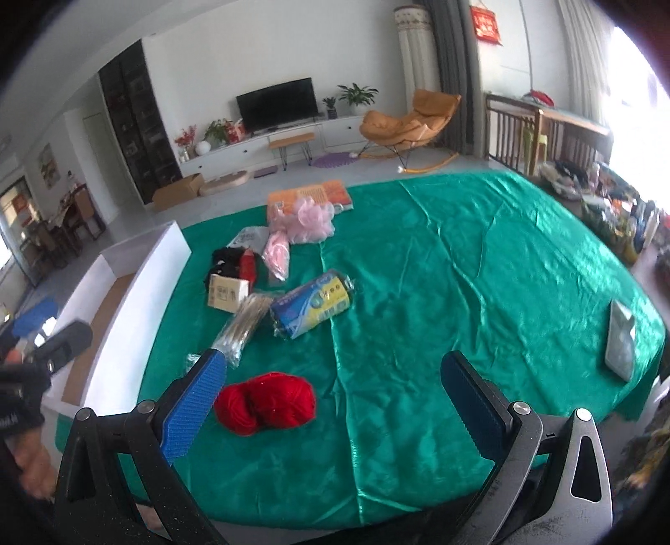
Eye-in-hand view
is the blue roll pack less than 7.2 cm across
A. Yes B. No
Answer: A
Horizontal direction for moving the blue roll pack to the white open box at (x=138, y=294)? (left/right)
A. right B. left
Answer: B
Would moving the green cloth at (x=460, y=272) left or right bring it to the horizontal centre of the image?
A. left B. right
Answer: A
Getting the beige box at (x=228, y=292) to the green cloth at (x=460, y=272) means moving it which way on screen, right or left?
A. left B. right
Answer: B
